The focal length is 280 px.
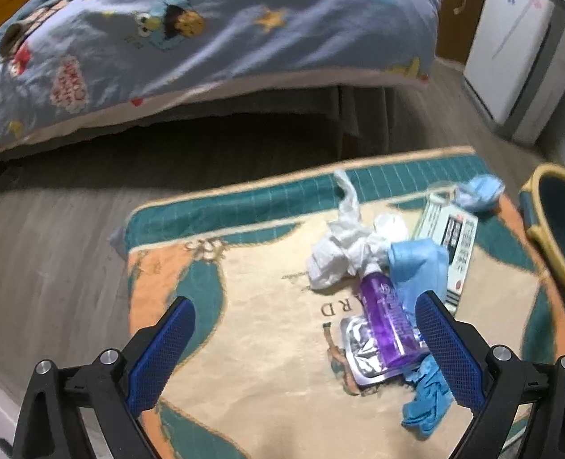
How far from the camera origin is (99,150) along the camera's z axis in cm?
76.4

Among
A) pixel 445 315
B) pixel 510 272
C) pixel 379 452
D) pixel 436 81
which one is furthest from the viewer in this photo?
pixel 436 81

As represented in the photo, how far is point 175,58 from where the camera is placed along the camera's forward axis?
41.8 centimetres

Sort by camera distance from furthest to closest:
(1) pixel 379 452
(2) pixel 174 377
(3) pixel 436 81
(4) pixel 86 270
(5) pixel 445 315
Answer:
(3) pixel 436 81 → (4) pixel 86 270 → (2) pixel 174 377 → (1) pixel 379 452 → (5) pixel 445 315

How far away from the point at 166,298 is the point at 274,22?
0.42 m

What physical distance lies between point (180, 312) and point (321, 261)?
6.72 inches

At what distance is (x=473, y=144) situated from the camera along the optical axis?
2.272 feet

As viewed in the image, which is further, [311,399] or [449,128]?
[449,128]

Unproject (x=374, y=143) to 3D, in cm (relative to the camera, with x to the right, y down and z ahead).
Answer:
(20.9, -19.8, 58.5)

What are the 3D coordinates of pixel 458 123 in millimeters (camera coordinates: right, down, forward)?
(597, -362, 748)

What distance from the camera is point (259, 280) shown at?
0.901 feet

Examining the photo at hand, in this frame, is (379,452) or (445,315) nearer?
(445,315)

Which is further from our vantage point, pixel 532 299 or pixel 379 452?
pixel 532 299

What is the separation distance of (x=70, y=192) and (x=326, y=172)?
81.1 centimetres

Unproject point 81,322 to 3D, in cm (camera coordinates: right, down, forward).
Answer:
(-46.5, 21.5, 48.0)

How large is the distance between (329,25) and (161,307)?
0.44 metres

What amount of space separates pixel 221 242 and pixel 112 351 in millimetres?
229

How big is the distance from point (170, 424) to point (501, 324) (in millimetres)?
359

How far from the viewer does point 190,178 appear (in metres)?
0.66

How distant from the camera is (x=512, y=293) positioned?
0.23 m

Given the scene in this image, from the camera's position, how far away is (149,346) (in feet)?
0.26

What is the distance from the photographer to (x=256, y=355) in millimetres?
236

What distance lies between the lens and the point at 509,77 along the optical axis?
561mm
